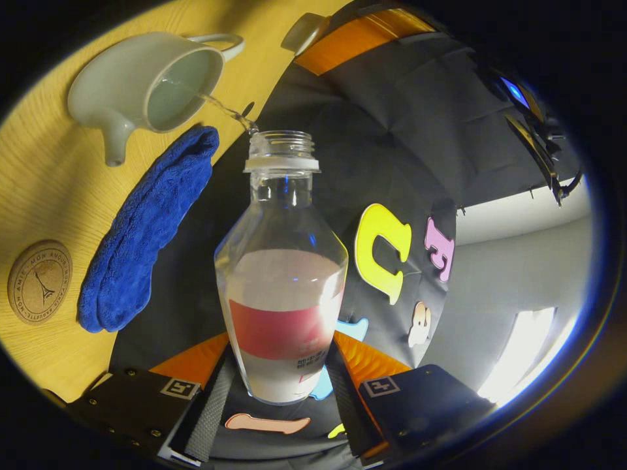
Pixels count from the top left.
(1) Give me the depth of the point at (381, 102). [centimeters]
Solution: 59.5 cm
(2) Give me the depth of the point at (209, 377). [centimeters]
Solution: 6.4 cm
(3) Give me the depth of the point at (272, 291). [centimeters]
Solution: 6.6 cm
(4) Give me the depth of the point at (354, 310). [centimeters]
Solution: 59.0 cm
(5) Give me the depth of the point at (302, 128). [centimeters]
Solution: 56.6 cm
